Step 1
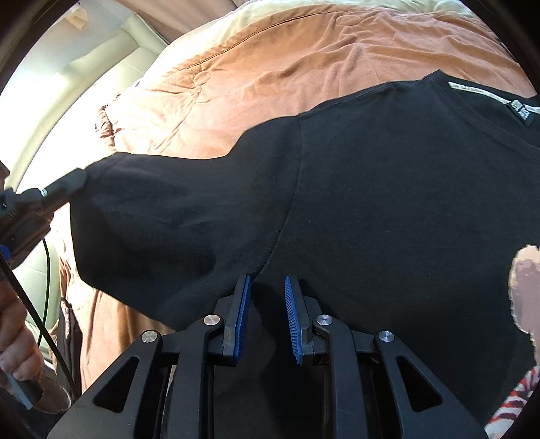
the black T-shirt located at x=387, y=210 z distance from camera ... 114 mm.
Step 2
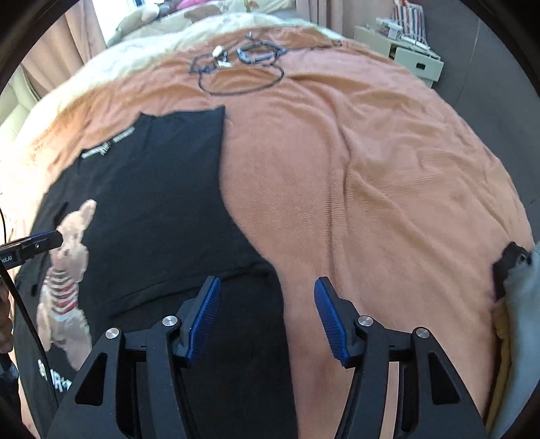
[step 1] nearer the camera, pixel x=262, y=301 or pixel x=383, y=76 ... Pixel x=262, y=301.
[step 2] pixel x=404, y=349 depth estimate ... 61 mm.
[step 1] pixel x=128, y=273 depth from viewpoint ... 139 mm.
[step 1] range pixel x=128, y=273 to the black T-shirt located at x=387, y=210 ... 191 mm.
